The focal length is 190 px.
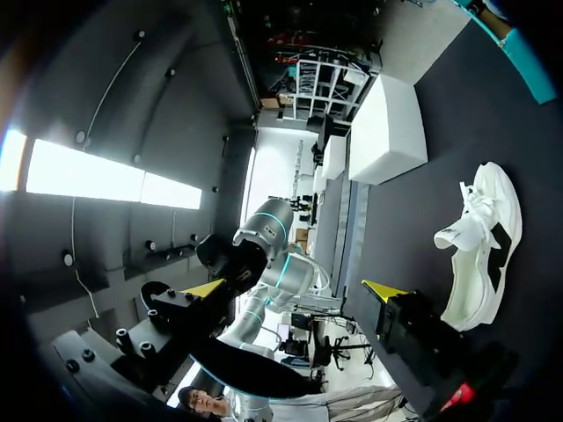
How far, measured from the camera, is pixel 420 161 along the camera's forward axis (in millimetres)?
425

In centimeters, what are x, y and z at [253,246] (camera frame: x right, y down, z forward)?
(-7.4, 5.5, 32.5)

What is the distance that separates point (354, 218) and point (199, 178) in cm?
371.9

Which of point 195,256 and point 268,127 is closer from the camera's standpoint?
point 195,256

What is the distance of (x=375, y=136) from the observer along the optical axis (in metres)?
0.502

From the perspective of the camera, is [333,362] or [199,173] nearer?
[333,362]

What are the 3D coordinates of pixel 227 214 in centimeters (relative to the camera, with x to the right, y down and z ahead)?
(-179.7, -3.8, 471.1)

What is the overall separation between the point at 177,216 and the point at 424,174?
375.5 centimetres

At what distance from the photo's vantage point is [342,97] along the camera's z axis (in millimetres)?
3530

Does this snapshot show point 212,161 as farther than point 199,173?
Yes

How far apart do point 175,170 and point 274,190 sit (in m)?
2.574

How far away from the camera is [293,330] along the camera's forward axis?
4.519 meters

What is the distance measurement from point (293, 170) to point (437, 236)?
4678mm

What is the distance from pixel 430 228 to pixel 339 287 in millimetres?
947

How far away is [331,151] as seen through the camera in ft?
4.856

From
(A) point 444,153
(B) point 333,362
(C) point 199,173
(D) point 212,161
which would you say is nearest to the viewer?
(A) point 444,153

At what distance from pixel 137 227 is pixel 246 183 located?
10.182 ft

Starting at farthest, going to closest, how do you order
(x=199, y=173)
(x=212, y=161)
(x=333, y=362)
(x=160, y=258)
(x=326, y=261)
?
1. (x=212, y=161)
2. (x=199, y=173)
3. (x=333, y=362)
4. (x=160, y=258)
5. (x=326, y=261)

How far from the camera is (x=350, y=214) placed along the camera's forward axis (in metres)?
1.221

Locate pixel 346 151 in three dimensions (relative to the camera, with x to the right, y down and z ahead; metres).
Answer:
(0.433, -0.546, 1.451)

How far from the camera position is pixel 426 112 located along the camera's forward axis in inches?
15.41

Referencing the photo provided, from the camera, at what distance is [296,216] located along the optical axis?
4.499 metres

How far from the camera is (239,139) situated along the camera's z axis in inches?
188.16
